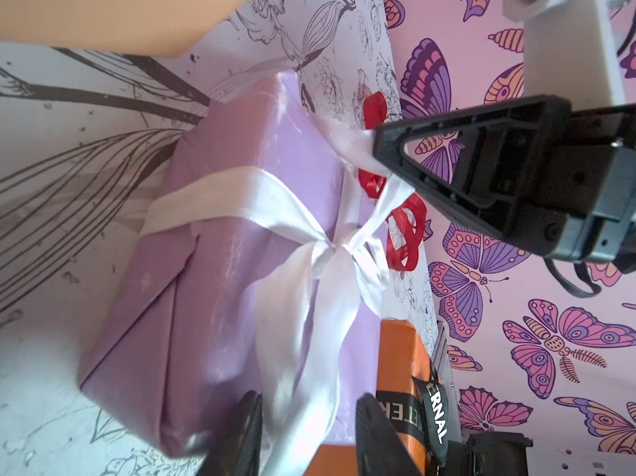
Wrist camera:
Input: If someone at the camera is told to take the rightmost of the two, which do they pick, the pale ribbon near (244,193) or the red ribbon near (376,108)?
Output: The red ribbon
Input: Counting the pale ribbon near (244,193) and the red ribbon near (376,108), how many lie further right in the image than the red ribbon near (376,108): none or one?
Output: None
